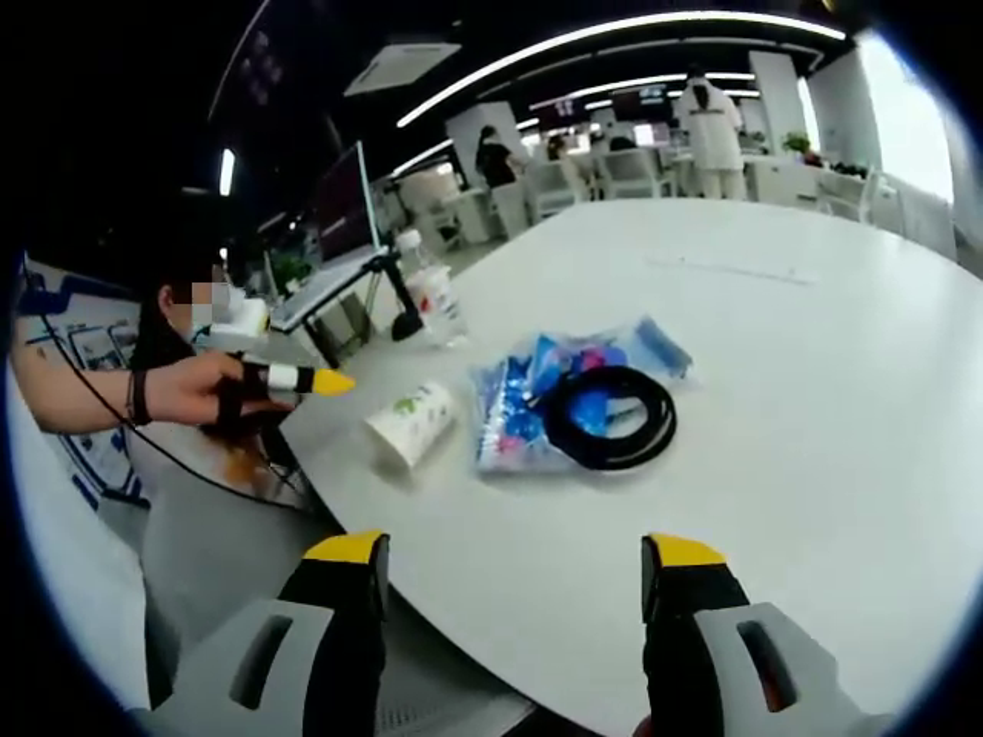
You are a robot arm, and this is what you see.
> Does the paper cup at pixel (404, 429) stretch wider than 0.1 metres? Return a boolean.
false
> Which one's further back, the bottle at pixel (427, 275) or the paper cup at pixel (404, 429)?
the bottle
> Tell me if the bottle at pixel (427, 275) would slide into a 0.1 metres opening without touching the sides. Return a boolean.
true
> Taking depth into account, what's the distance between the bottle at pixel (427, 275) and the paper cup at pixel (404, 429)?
about 224 millimetres
